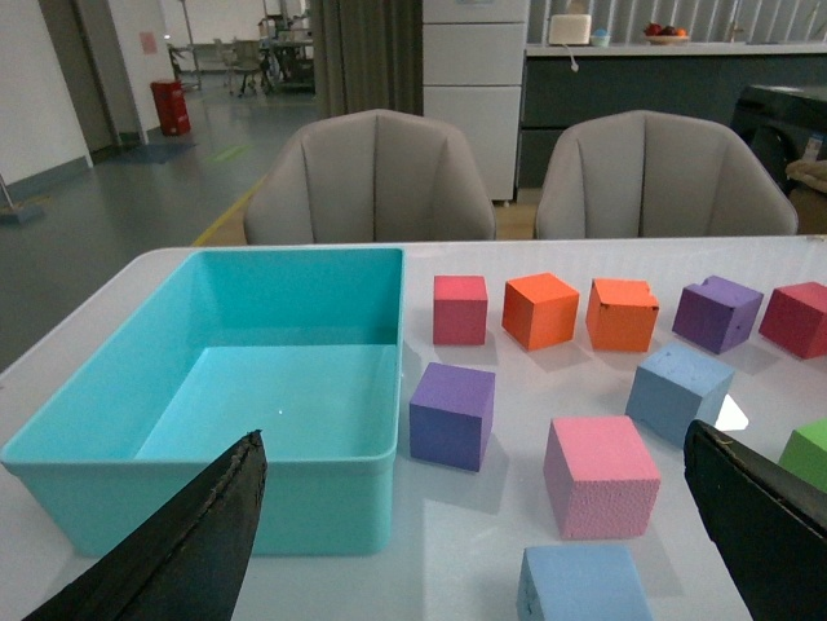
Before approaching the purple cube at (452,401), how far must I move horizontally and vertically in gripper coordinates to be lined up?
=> Right 2.2 centimetres / down 18.7 centimetres.
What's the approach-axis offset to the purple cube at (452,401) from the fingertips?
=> 23.8 centimetres.
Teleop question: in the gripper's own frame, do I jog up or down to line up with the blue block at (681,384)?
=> Down.
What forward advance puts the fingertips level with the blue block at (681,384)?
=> 25.8 centimetres.
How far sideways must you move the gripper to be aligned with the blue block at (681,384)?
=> Right 21.1 centimetres.
